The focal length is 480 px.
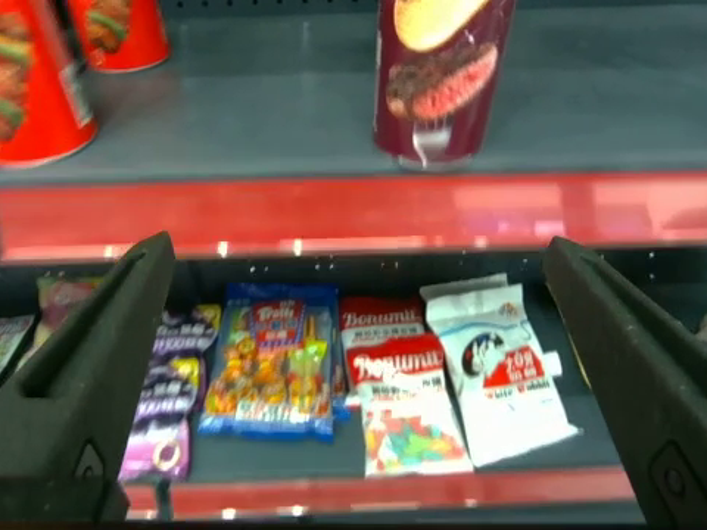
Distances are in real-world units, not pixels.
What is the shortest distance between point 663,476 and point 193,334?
0.647 meters

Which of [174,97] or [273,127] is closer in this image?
[273,127]

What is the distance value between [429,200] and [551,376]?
475mm

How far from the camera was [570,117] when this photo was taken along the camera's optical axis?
0.327m

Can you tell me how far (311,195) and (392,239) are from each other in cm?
5.1

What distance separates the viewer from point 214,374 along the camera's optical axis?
61.0cm

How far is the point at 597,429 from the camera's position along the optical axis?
60.8 centimetres

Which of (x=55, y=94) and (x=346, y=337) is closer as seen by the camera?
(x=55, y=94)

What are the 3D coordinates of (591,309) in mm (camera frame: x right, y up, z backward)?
(51, -10, -107)

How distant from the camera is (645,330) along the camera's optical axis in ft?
0.318

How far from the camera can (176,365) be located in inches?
24.92

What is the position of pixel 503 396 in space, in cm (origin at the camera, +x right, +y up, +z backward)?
(18.0, -16.0, -60.1)

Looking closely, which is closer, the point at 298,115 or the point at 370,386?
the point at 298,115

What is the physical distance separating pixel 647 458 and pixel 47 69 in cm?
31.1

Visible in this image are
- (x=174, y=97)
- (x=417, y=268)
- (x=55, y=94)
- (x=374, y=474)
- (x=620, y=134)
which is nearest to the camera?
(x=55, y=94)

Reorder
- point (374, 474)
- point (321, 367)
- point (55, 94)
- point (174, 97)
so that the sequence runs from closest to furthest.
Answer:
point (55, 94), point (174, 97), point (374, 474), point (321, 367)

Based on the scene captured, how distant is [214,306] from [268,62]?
396 millimetres

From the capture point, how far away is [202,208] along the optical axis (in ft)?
0.871

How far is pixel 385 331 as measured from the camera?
67.2 centimetres

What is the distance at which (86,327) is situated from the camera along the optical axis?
0.089 metres

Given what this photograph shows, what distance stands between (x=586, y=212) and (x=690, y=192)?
5.8 cm

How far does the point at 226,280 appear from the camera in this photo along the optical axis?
0.715 m

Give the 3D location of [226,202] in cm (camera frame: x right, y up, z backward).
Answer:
(-7.1, 3.4, -26.5)
